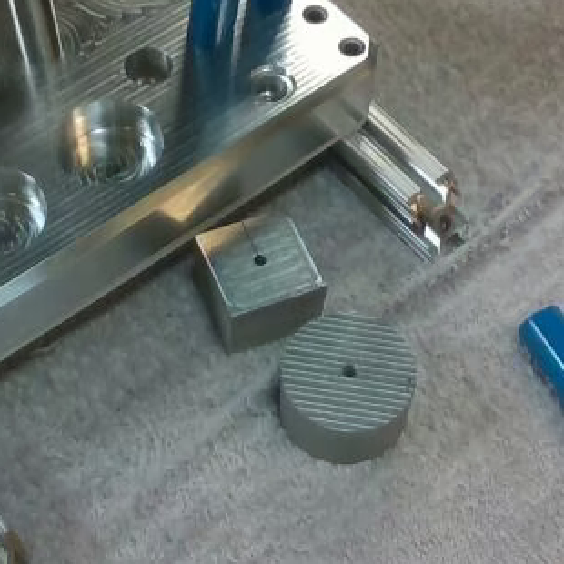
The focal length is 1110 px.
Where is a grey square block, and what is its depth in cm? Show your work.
Position in the image: (261, 281)
Endpoints: (207, 301), (311, 256)
Size in the image = √((311 - 207)² + (301 - 256)²) = 113 px
Actual size ≈ 4.3 cm
Distance = focal length · actual size / size in the image = 1110 · 4.3 / 113 = 42.2 cm
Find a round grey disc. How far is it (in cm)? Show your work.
Position in the image: (350, 386)
Endpoints: (348, 313), (348, 463)
Size in the image = 463 - 313 = 150 px
Actual size ≈ 5.5 cm
Distance = focal length · actual size / size in the image = 1110 · 5.5 / 150 = 40.7 cm
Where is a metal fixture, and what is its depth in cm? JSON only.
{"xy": [4, 153], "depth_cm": 40.9}
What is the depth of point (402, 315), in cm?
44.2
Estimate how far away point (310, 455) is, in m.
0.41
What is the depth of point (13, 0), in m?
0.40
